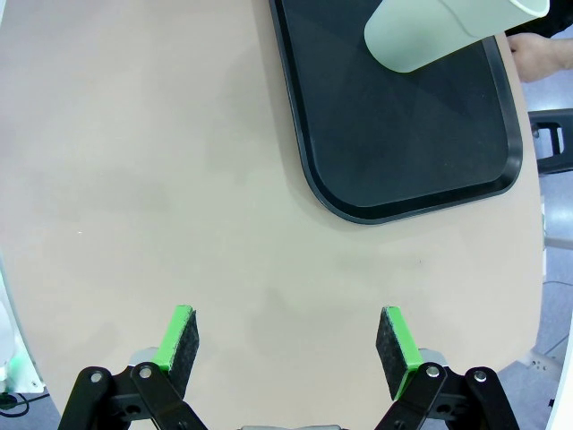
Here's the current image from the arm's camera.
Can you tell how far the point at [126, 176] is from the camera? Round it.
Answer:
About 24 centimetres.
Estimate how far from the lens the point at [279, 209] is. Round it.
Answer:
About 27 centimetres.
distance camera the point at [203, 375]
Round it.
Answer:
About 26 centimetres.
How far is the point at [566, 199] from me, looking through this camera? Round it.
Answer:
About 141 centimetres.
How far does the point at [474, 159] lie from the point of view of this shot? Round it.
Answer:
About 30 centimetres.
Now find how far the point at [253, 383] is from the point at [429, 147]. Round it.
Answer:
About 28 centimetres.
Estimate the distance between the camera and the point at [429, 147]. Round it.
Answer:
About 28 centimetres.
